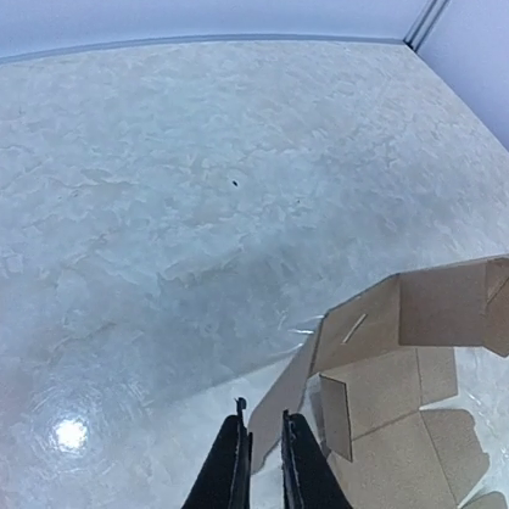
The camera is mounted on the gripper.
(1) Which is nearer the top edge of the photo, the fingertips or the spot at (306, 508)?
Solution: the fingertips
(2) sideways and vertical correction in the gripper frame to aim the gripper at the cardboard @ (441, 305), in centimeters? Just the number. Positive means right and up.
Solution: [+9.7, -5.0]
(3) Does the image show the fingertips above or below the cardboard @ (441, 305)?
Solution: below
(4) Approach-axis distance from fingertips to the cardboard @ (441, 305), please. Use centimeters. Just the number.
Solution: 11.0
